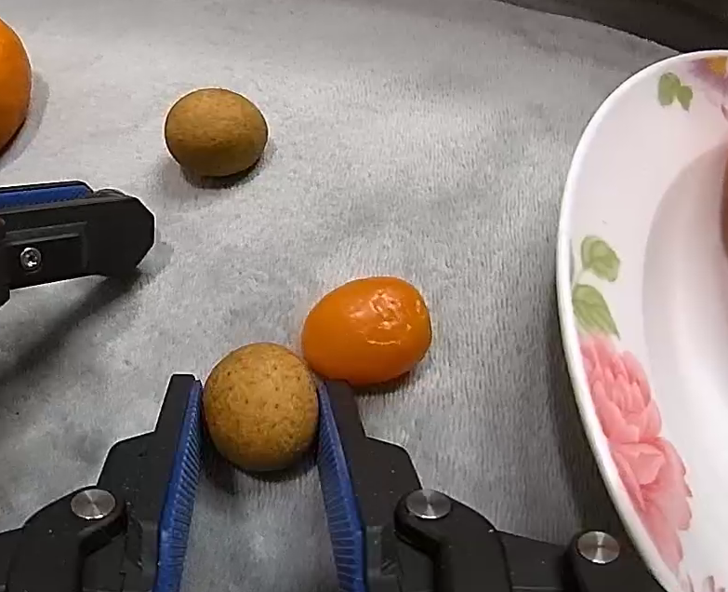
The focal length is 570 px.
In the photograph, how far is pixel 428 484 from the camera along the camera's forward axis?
0.121 m

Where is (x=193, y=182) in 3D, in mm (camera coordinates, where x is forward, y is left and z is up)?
(166, 51, 34)

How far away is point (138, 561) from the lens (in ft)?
0.225

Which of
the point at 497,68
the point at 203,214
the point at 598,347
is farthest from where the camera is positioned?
the point at 497,68

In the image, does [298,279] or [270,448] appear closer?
[270,448]

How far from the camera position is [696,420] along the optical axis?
11.6 centimetres

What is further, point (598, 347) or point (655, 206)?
point (655, 206)

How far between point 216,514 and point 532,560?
7.1 cm

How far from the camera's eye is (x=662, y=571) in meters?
0.079

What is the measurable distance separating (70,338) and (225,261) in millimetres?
48

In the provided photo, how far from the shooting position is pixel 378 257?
0.150m

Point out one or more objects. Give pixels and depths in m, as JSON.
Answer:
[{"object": "tan round fruit", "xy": [260, 419], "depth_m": 0.112}]

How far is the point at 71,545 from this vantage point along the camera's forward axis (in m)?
0.065

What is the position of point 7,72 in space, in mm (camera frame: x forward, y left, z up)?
(165, 125, 80)

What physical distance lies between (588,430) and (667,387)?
3.5cm

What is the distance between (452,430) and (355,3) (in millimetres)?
169

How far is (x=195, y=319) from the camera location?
14.3cm

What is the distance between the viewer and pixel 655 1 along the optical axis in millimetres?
184
